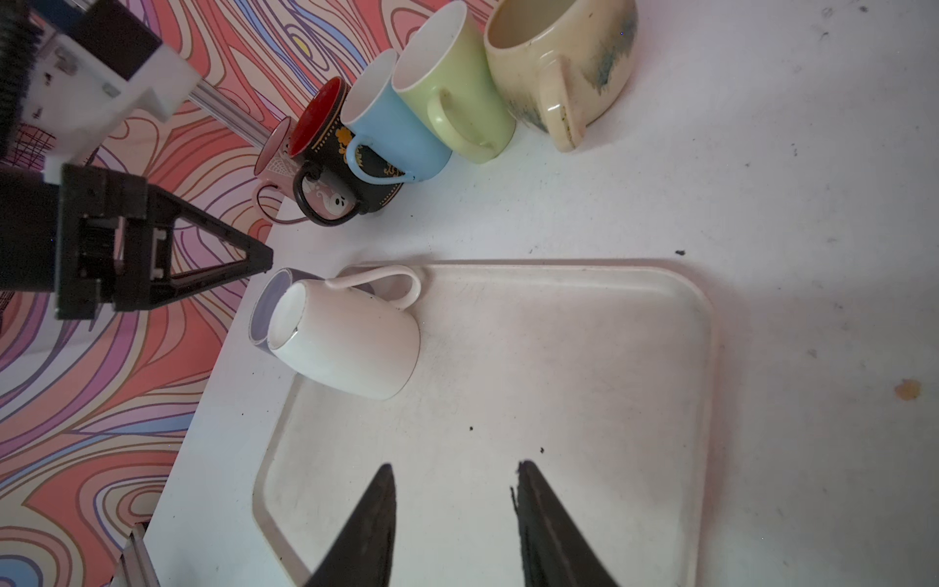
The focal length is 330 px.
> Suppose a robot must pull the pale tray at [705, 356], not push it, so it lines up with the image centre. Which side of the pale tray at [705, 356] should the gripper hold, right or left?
left
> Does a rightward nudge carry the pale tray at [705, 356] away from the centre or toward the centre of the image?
away from the centre
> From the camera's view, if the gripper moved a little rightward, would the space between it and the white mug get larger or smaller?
larger
